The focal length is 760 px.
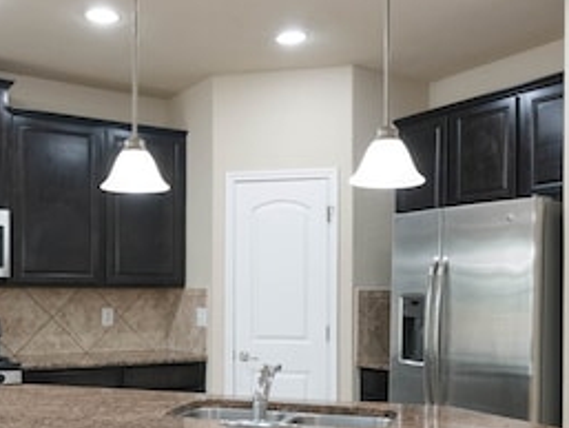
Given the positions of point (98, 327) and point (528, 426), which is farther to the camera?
point (98, 327)

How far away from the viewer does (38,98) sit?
4.97 m

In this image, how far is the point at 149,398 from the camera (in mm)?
2647

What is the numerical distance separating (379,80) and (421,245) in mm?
1288

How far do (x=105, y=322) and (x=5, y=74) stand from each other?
1.70m

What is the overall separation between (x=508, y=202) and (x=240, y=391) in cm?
203

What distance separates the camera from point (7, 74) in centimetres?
486

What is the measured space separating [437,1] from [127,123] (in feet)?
7.20

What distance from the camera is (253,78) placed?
4.88 metres

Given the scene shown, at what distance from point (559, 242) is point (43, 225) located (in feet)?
9.52

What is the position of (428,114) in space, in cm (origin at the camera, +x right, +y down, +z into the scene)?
(82, -56, 454)

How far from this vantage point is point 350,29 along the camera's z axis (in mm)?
4191

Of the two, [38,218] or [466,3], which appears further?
[38,218]

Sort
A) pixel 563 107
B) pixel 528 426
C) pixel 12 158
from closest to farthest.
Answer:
pixel 528 426 < pixel 563 107 < pixel 12 158

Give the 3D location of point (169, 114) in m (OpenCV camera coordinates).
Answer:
(-0.83, -0.69, 5.53)

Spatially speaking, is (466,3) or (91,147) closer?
(466,3)

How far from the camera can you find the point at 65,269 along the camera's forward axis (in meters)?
4.65

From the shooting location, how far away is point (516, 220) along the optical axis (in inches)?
139

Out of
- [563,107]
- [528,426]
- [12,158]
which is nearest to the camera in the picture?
[528,426]

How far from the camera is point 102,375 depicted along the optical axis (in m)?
4.39

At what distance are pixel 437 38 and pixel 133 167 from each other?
239cm

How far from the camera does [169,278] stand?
16.6 feet

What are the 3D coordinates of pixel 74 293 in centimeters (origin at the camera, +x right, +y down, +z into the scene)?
(-139, 53, 496)
